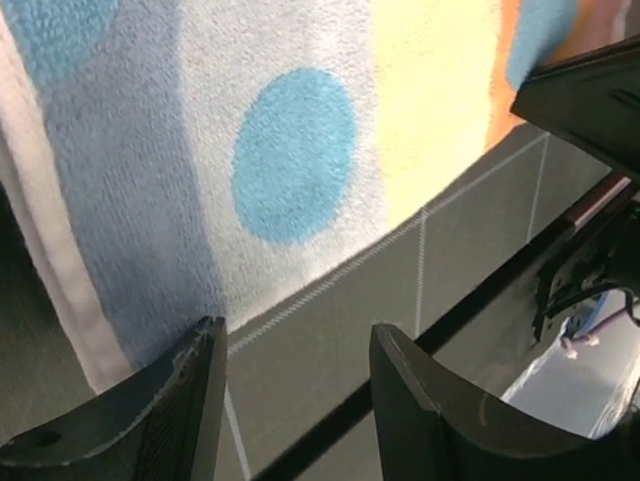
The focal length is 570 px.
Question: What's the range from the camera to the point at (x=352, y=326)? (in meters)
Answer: 0.235 m

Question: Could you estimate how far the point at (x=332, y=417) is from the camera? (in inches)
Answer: 10.0 in

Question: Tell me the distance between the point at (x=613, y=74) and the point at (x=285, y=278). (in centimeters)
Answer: 14.3 cm

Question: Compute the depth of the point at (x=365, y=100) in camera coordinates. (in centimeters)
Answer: 15.9 cm

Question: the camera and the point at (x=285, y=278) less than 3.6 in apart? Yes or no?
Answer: no

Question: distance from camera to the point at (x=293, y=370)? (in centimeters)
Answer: 21.6 cm

